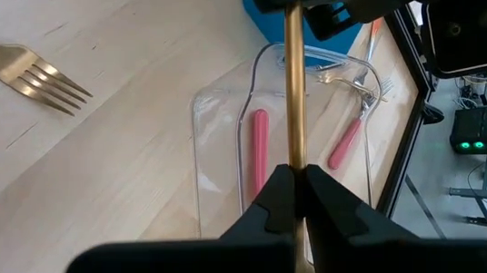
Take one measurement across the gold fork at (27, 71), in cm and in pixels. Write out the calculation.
Real size ~ 2.7 cm
Edges: (15, 90), (38, 56)
Apparent size = sqrt((38 - 15)**2 + (90 - 56)**2) = 41 px
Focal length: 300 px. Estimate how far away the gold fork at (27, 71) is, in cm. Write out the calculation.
Depth = focal length * real size / apparent size = 300 * 2.7 / 41 = 19.8 cm
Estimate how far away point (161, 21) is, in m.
0.265
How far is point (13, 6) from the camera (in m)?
0.197
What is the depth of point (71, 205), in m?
0.210
